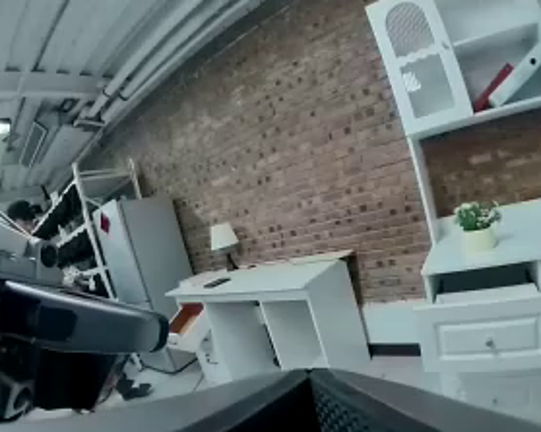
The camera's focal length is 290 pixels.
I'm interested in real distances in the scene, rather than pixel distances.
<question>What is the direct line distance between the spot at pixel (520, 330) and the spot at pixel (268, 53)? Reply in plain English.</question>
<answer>Just about 2.06 m.</answer>
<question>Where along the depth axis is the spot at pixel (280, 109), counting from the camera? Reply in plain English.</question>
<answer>The spot at pixel (280, 109) sits about 1.91 m away.</answer>
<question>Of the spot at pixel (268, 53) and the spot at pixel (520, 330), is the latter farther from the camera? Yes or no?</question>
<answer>No.</answer>
